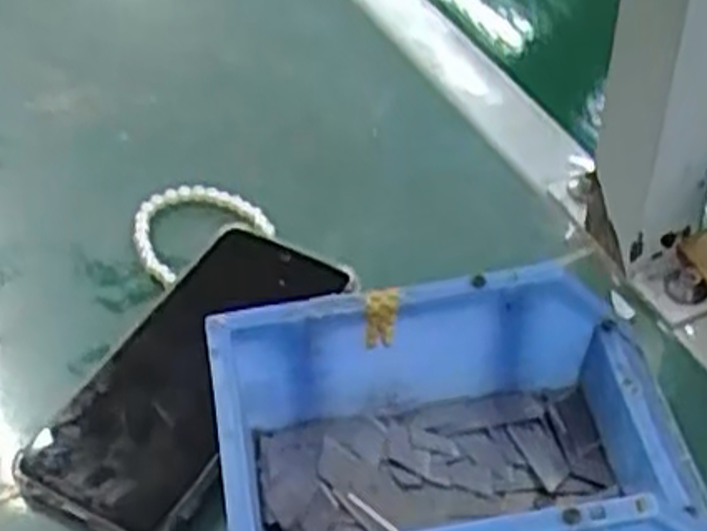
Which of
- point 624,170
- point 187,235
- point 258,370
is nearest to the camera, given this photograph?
point 258,370

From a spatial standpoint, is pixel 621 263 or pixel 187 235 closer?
pixel 621 263

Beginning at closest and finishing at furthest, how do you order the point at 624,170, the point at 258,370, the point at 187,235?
the point at 258,370 → the point at 624,170 → the point at 187,235

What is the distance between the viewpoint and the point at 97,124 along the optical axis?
2.218 feet

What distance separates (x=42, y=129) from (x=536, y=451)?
15.34 inches

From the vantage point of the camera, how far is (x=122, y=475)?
461mm

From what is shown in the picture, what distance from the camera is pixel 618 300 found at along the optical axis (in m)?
0.522

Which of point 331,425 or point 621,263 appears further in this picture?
point 621,263

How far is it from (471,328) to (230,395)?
0.368ft

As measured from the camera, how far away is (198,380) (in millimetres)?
477

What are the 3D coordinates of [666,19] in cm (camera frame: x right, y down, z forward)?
(12.7, -10.0, 45.1)

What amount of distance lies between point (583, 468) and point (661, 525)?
0.083 m

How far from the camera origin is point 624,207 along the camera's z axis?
513 mm

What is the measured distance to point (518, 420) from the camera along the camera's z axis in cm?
47.6

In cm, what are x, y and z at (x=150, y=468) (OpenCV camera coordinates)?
(-8.6, 8.6, 46.1)

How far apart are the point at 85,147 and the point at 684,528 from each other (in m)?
0.432

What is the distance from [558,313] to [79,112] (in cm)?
36.3

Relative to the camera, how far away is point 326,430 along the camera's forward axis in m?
0.476

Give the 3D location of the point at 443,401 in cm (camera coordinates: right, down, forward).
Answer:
(3.9, 6.0, 47.9)

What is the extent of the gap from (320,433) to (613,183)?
18.4 cm

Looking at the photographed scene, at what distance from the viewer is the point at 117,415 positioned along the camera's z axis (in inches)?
18.78

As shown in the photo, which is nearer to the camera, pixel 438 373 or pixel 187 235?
pixel 438 373

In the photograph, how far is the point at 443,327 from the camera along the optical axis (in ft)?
1.483
